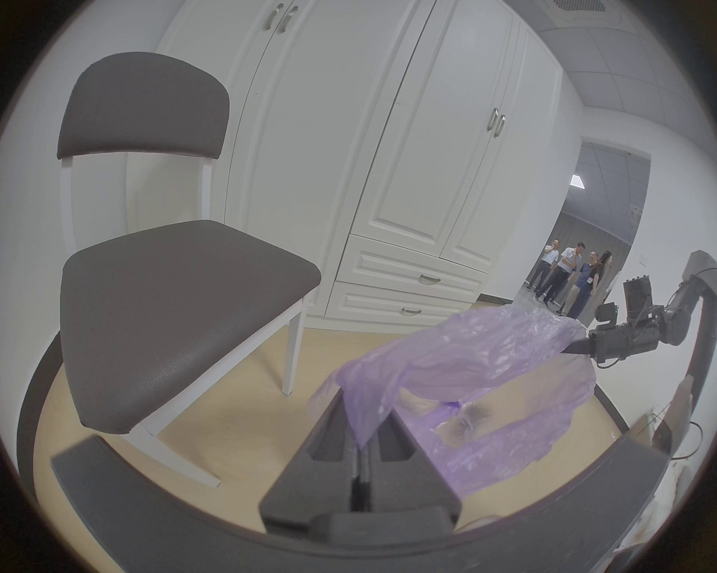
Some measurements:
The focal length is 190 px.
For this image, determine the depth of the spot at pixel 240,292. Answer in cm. 22.1 cm
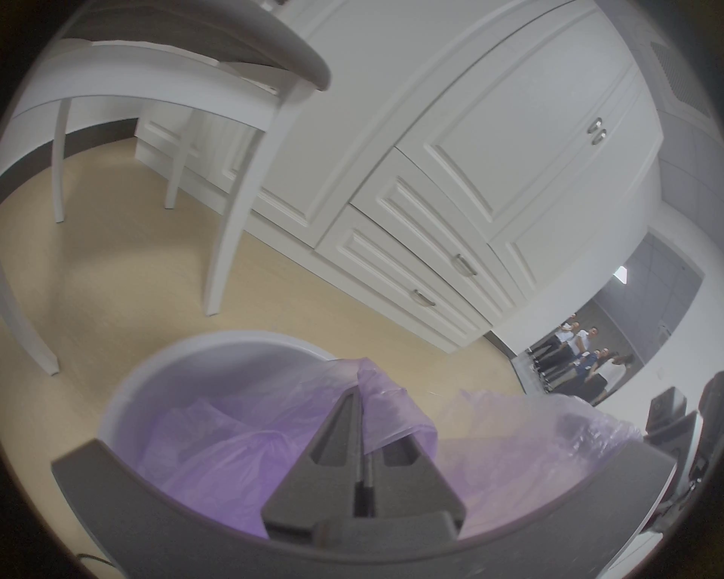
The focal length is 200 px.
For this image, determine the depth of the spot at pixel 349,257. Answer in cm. 59.3 cm
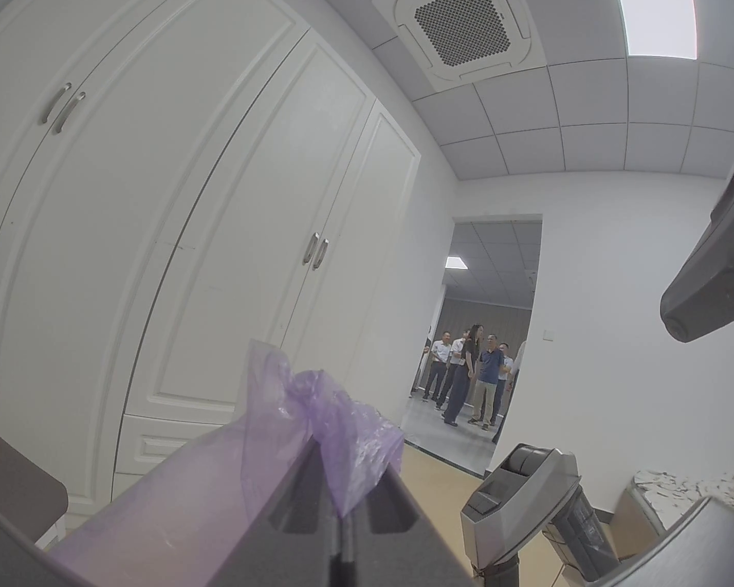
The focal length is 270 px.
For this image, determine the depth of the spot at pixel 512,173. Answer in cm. 259.3 cm
